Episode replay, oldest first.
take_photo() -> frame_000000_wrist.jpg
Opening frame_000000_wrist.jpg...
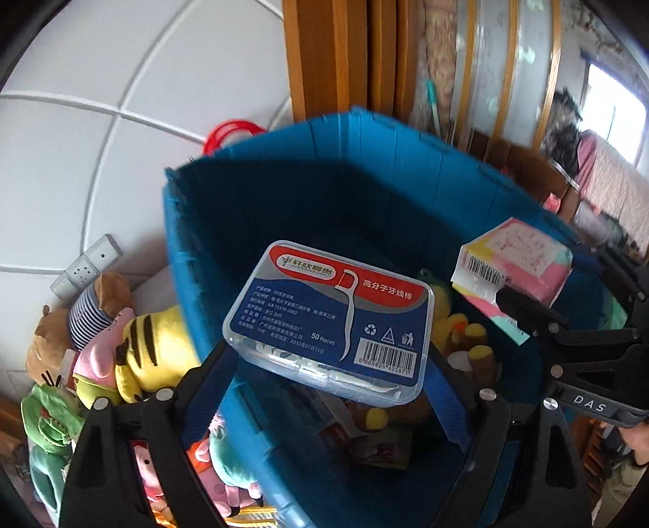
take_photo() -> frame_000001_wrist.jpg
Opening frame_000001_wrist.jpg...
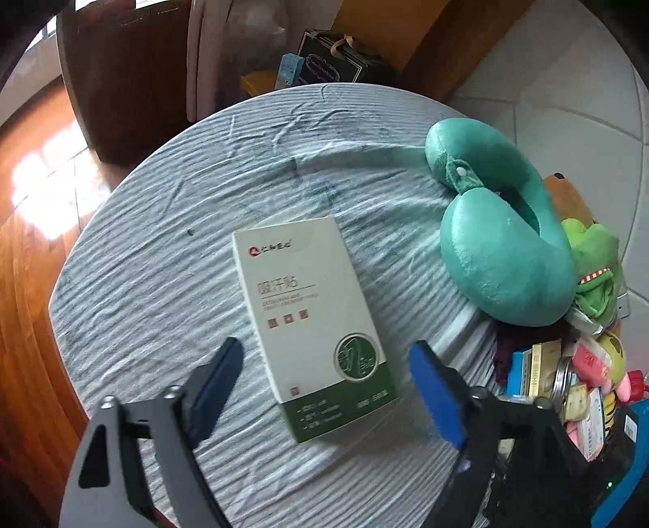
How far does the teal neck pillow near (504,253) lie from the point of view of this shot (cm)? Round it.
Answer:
17cm
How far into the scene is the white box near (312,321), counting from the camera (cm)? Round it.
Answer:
15cm
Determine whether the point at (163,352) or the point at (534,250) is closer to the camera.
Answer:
the point at (163,352)
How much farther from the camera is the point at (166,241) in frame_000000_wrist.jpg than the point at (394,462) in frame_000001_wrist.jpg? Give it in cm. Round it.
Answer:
44cm
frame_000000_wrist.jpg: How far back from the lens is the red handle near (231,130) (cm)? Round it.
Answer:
46cm
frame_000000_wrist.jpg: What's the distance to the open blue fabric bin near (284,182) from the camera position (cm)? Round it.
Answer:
48cm
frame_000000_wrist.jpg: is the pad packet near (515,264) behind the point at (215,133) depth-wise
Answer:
no
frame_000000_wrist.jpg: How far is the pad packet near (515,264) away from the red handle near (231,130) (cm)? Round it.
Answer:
56cm
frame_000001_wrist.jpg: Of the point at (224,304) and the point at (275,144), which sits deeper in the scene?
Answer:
the point at (275,144)
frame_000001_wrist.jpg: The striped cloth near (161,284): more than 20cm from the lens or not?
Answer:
no
